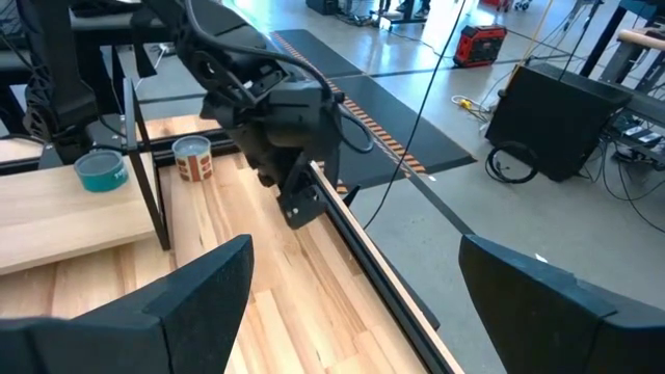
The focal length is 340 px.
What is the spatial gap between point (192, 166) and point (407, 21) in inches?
194.73

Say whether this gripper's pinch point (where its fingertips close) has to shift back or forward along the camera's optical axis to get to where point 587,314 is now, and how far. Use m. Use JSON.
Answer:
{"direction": "back", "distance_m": 0.048}

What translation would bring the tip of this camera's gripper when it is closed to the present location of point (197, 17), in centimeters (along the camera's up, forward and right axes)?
(18.2, 20.9, -13.4)

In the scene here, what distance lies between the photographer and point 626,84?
7.481ft

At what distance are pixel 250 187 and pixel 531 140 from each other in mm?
2173

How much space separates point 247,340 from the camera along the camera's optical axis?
0.407 metres

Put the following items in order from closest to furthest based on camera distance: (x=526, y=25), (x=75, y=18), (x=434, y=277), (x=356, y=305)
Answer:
(x=356, y=305)
(x=75, y=18)
(x=434, y=277)
(x=526, y=25)

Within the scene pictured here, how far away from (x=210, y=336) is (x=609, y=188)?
2.794 meters

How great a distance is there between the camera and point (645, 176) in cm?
231.8

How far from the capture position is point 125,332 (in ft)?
0.161

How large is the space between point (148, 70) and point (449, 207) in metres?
1.585

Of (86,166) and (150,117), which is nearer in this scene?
(86,166)

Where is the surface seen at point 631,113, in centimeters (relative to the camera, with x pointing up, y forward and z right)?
(45.7, 201.9, 181.8)

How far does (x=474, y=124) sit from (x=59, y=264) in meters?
2.772

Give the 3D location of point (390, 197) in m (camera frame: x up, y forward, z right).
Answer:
(-0.046, 1.913, 0.345)

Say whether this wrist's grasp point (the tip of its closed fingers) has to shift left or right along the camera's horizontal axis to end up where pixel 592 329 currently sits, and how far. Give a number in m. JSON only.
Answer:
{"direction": "right", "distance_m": 0.037}

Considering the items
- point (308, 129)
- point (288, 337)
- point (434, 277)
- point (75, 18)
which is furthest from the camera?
point (434, 277)

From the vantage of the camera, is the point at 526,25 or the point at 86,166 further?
the point at 526,25

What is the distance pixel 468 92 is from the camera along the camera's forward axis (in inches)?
123.80

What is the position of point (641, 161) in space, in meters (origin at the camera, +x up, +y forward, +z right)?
(0.203, 2.417, 2.250)

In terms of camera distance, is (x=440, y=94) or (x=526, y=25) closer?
(x=440, y=94)

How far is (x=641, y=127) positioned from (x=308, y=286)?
2.783m

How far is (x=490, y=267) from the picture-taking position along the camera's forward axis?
0.296ft

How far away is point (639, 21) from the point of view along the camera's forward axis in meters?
2.235

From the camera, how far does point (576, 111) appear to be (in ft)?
6.400

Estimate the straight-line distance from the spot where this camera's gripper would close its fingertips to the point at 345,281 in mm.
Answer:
391

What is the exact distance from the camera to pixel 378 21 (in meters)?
4.611
